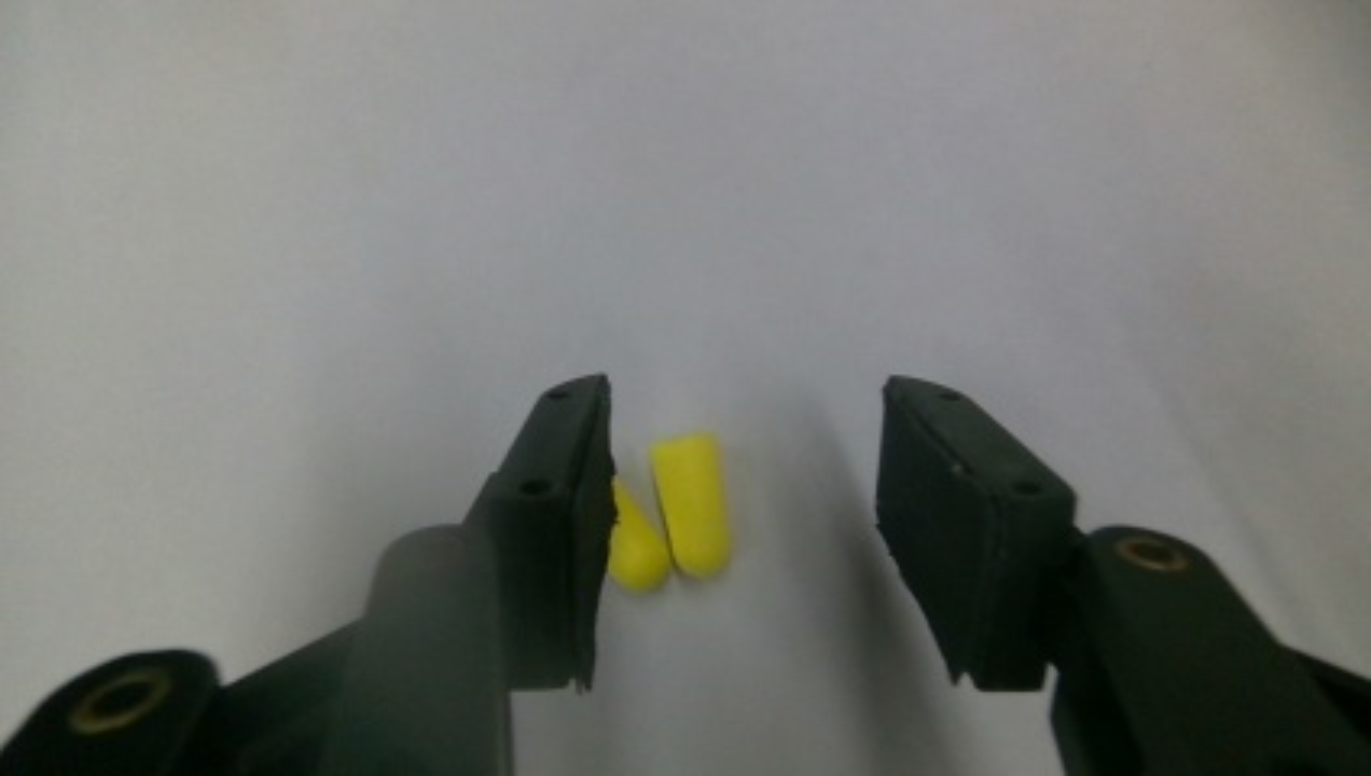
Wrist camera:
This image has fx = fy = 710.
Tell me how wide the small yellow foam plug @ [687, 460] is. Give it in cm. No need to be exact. I'd say 1 centimeter.
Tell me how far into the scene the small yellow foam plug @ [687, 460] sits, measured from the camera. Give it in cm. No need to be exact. It's about 13 centimeters away.
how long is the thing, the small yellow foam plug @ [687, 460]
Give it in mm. 24 millimeters end to end.
